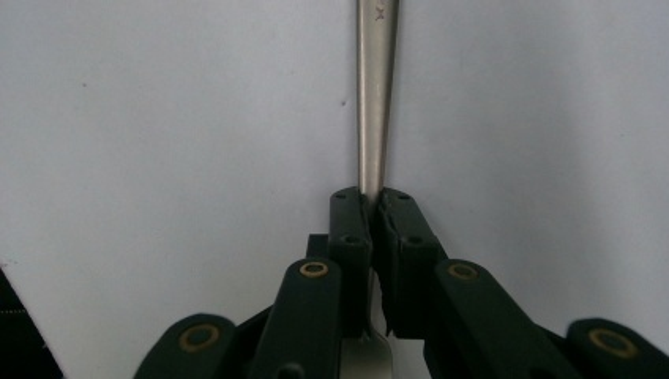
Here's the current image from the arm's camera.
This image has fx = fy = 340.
Q: distance between the point at (x=584, y=266) and the utensil seen at (x=376, y=111)?
0.083 meters.
How far does the camera sit from the utensil seen at (x=376, y=111)?
0.090 meters.
Please report the distance between the lens and the point at (x=485, y=146).
0.105 meters.
